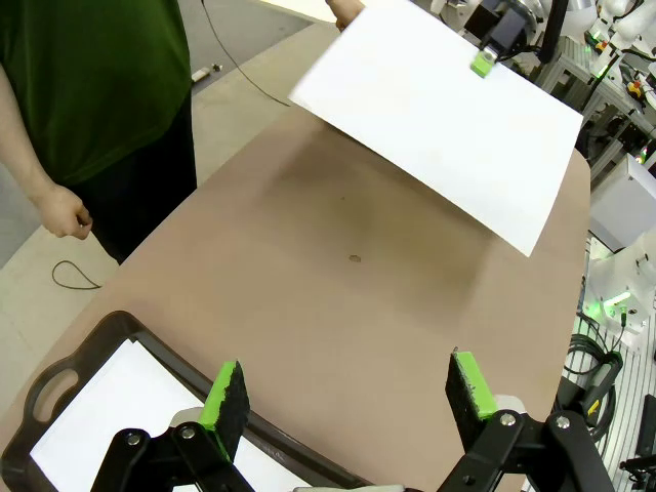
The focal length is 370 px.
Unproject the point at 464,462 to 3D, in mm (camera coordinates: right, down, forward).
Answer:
(36, 56, 81)

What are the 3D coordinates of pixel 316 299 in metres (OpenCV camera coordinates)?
(-0.013, 0.061, 0.453)

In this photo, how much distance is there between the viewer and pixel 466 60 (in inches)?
14.95

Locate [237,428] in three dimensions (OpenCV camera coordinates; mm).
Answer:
(-33, 66, 123)

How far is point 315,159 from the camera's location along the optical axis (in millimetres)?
562

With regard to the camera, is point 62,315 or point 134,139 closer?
point 134,139

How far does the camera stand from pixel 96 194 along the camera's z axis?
1.857 ft

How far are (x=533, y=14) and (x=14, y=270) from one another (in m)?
1.949

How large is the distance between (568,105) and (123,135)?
2606mm

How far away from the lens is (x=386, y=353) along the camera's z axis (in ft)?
1.421

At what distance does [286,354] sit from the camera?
414 millimetres

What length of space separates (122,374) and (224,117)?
5.609 feet

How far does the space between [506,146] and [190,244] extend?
0.404 metres

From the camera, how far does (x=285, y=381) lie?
39.8 cm

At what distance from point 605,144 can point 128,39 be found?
9.166 feet

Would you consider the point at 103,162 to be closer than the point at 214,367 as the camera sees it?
No

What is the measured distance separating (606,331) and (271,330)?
758mm

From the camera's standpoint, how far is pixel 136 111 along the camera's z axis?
19.80 inches

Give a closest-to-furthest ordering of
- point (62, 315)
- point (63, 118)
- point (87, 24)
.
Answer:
point (87, 24) < point (63, 118) < point (62, 315)

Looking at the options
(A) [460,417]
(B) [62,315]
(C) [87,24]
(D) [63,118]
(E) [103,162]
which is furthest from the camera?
(B) [62,315]

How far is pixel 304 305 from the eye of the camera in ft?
1.465

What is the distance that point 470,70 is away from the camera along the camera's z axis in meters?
0.379

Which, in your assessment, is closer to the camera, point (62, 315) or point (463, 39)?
point (463, 39)
